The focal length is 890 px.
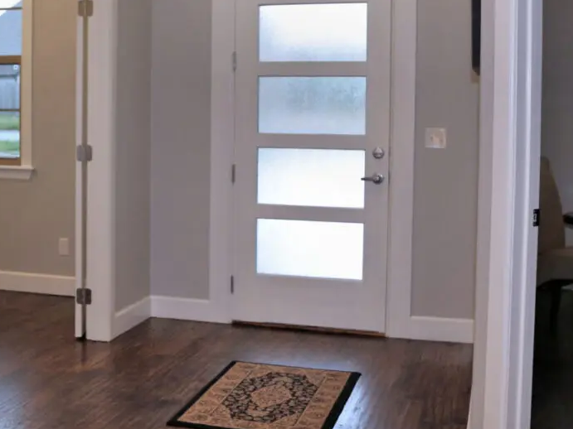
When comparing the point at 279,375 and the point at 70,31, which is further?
the point at 70,31

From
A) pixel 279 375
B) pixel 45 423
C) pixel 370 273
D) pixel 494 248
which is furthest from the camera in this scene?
pixel 370 273

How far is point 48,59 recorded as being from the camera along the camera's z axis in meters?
5.59

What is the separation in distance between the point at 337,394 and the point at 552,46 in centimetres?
338

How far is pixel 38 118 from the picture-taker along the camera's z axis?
5.65 m

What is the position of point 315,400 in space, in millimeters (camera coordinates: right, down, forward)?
(113, 784, 3915)

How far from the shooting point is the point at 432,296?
500 centimetres

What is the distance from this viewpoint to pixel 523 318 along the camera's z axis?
2968mm

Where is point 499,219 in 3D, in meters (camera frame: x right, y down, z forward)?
(0.66, 0.01, 2.92)

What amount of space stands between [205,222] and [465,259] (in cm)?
145

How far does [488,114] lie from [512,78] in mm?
168

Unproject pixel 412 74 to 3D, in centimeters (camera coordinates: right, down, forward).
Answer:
(67, -75, 485)

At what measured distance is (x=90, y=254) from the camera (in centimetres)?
467

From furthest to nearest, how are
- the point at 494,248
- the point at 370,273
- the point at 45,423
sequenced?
the point at 370,273 → the point at 45,423 → the point at 494,248

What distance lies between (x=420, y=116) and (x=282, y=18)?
929 millimetres

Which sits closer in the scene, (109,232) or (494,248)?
(494,248)

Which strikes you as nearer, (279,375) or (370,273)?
(279,375)

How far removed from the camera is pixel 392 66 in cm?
487

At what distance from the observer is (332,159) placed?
5.00m

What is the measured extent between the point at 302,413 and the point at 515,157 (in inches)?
57.8

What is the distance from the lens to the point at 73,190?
5.62 m

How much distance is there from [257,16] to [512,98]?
2429 millimetres

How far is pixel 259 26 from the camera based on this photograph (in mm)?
4992
